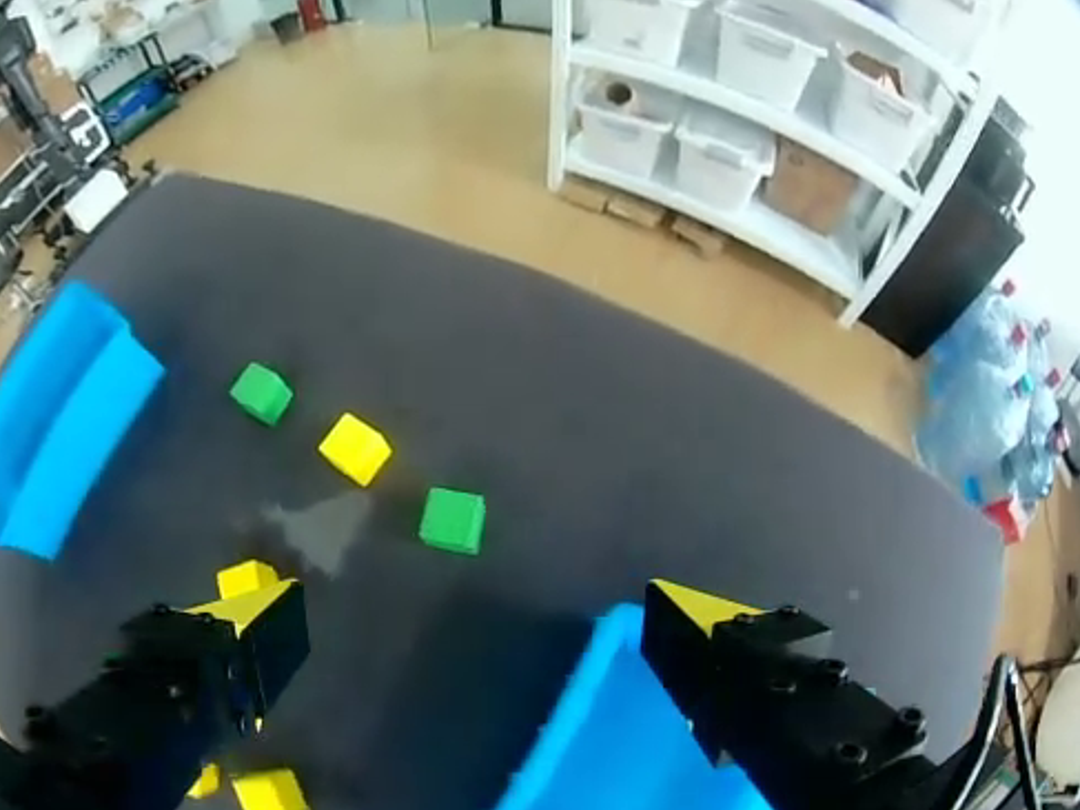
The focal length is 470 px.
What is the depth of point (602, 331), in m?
0.338
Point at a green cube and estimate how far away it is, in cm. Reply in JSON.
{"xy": [455, 515], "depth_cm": 25.8}
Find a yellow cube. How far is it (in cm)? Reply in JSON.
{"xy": [355, 449], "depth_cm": 27.7}
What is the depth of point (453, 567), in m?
0.271
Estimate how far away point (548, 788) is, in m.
0.205
